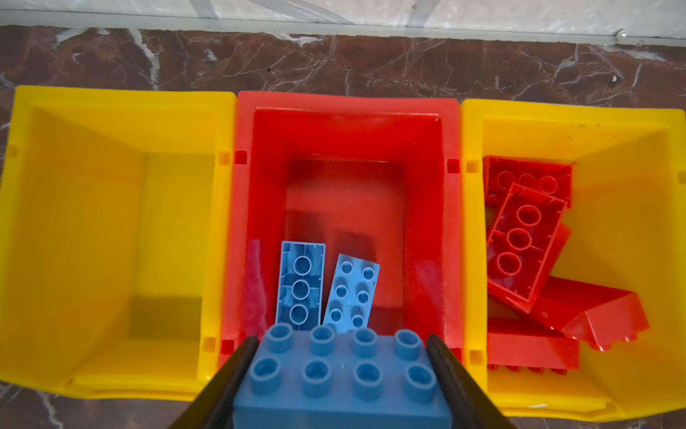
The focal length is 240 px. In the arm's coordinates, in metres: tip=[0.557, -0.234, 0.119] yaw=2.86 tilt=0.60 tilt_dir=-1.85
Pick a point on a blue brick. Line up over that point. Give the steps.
Blue brick: at (315, 381)
Where the gripper would land: (339, 352)
Error right in the picture ≈ -0.006 m
Error up in the picture ≈ 0.006 m (as if seen from straight overhead; perspective puts the point's pixel below the landing spot)
Picture right, in the arm's axes = (cos(yaw), sin(yaw)) = (cos(2.86), sin(2.86)) = (-0.961, 0.278)
Picture up, in the arm's axes = (-sin(yaw), cos(yaw)) = (-0.278, -0.961)
Move = error right × picture right + error up × picture up = -0.006 × (-0.961, 0.278) + 0.006 × (-0.278, -0.961) = (0.004, -0.007) m
Goal = tip + move = (0.557, -0.234) + (0.004, -0.007) = (0.561, -0.241) m
Distance to move = √(0.004² + (-0.007)²) = 0.008 m
Already lined up (within 0.02 m)? 0.008 < 0.02, so yes
